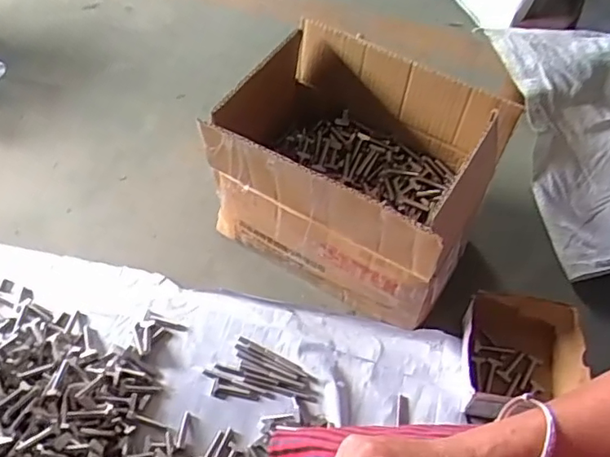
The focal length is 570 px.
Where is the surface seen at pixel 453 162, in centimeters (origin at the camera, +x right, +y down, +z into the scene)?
(22.0, -9.8, 85.2)

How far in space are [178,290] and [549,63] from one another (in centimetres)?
73.4

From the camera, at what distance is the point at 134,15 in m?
1.242

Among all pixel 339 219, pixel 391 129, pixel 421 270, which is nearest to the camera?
pixel 421 270

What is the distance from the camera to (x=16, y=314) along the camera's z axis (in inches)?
33.81

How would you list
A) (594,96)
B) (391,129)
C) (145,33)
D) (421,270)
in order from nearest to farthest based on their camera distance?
(421,270) < (391,129) < (594,96) < (145,33)

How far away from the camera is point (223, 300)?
0.864m

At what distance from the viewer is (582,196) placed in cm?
96.5

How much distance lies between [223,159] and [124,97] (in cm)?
46.5

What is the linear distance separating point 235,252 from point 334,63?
336 mm

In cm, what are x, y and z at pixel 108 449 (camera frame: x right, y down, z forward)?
(-25.2, 28.4, 73.7)

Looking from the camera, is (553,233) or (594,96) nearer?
(553,233)

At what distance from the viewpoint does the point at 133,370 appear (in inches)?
31.53

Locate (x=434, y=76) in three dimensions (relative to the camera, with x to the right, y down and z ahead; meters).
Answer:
(0.170, -0.201, 0.756)

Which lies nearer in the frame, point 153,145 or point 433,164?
point 433,164

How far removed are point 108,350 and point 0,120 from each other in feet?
1.828

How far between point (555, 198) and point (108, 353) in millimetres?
750

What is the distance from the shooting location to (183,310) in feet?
2.821

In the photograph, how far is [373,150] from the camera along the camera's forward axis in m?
0.870

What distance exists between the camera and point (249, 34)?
1137mm

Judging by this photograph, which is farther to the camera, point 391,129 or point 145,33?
point 145,33

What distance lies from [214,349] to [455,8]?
0.897 m

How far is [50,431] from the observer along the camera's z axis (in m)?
0.699
